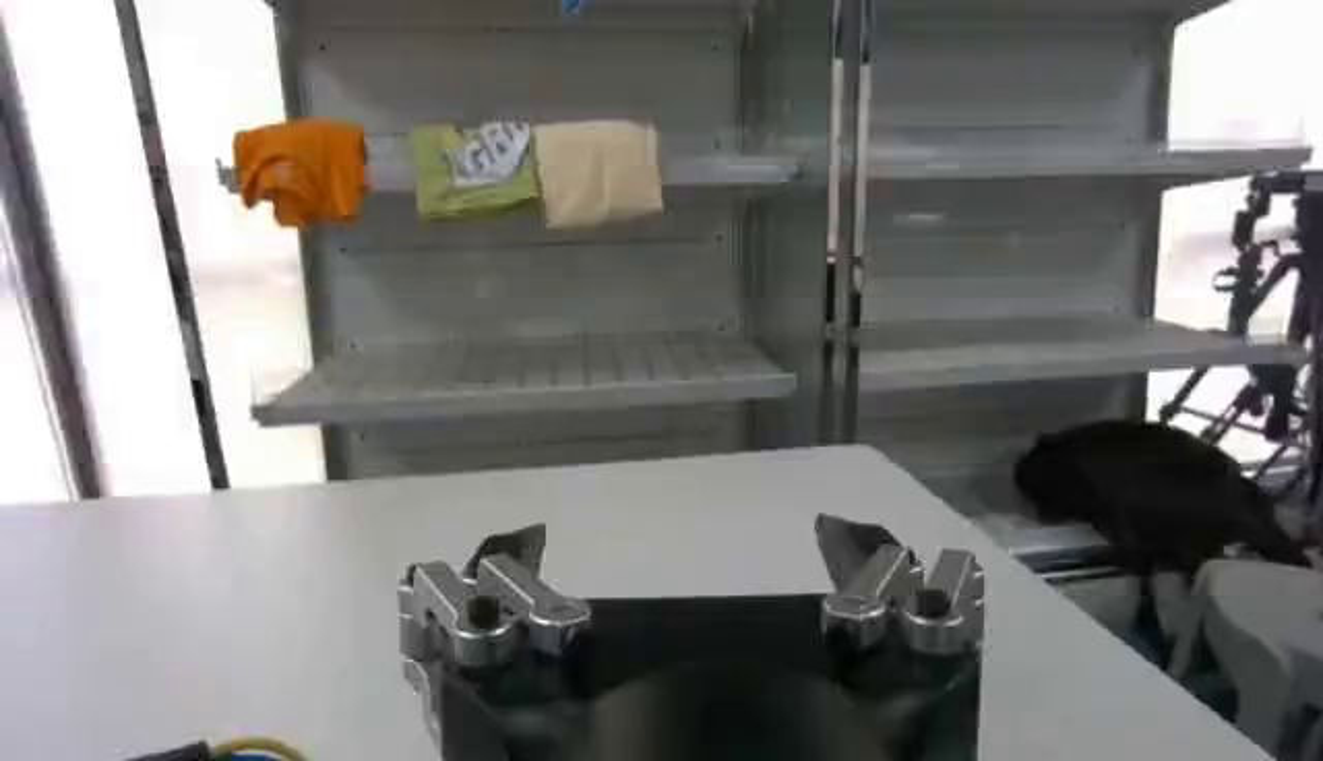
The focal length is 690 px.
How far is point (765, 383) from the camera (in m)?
1.20
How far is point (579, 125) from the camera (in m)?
1.08
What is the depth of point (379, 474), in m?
1.49
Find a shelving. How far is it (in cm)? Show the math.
Pixel: (451, 379)
Edge pixels: (286, 389), (769, 361)
Size in the image = √((769 - 286)² + (389 - 361)²) = 484 px
Real size ≈ 86.2 cm
Distance = focal length · real size / size in the image = 690 · 86.2 / 484 = 122.9 cm
